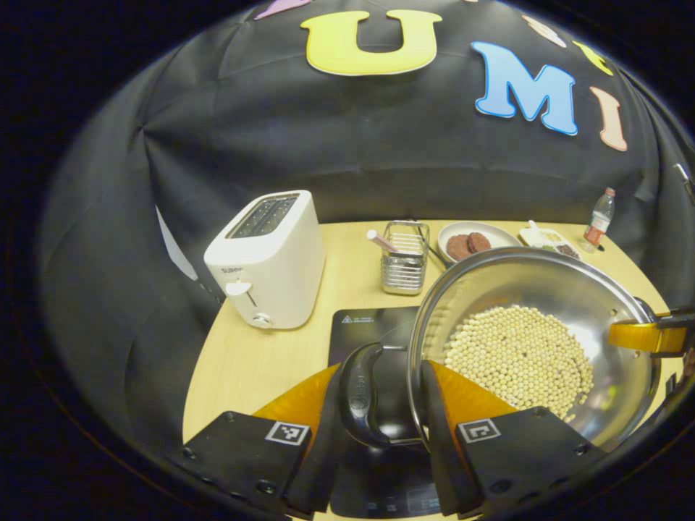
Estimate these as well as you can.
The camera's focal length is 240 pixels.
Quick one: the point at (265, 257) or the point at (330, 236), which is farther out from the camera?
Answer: the point at (330, 236)
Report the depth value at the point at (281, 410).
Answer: 8.4 cm
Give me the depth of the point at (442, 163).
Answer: 50.0 cm
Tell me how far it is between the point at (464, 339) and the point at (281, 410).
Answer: 18.0 cm
